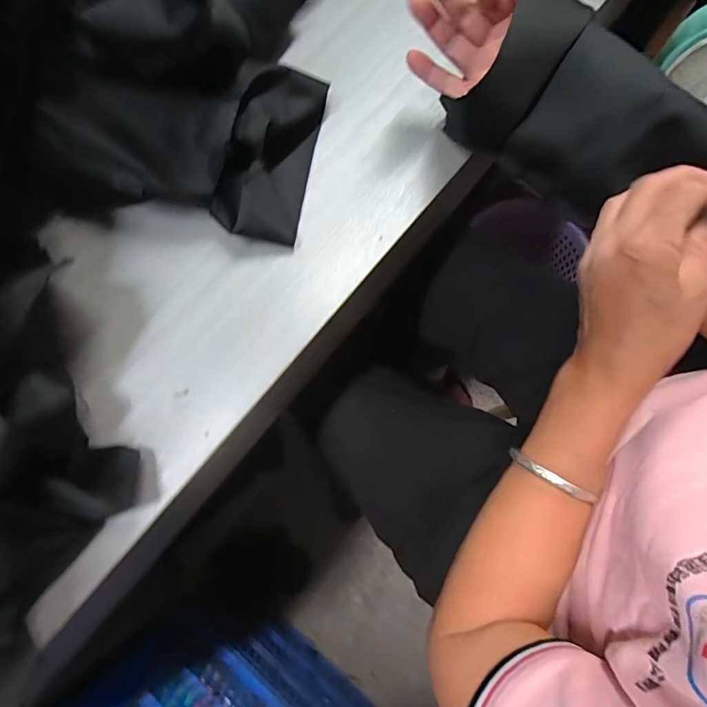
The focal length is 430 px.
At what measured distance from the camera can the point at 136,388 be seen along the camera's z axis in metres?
0.327

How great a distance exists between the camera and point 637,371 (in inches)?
10.01

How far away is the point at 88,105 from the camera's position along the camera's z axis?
306 mm

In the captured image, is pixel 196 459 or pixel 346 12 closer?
pixel 196 459

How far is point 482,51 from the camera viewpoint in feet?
1.060

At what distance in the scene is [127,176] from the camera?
1.029ft

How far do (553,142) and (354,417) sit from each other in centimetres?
29.6

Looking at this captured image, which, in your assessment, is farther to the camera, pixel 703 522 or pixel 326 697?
pixel 326 697

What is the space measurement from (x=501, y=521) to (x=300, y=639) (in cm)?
81.3

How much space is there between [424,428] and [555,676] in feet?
0.844

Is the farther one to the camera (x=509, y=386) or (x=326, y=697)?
(x=326, y=697)

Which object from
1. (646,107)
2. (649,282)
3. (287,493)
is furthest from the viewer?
(287,493)

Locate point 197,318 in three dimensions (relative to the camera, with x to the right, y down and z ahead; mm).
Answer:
(-123, -28, 338)

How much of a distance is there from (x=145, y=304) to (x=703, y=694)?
0.380 metres

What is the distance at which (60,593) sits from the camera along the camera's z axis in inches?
11.47

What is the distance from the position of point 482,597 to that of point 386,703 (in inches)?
32.81

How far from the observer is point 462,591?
293 mm

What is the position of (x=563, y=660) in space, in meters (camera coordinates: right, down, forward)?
(0.103, 0.151, 0.211)

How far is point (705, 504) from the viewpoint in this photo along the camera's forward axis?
0.706 feet

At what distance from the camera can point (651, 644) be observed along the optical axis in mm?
184

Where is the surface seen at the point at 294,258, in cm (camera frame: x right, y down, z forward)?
(-4.8, -7.8, 35.2)

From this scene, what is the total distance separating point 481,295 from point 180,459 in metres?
0.341

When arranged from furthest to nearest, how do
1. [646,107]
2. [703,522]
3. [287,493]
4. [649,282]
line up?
[287,493] → [646,107] → [649,282] → [703,522]
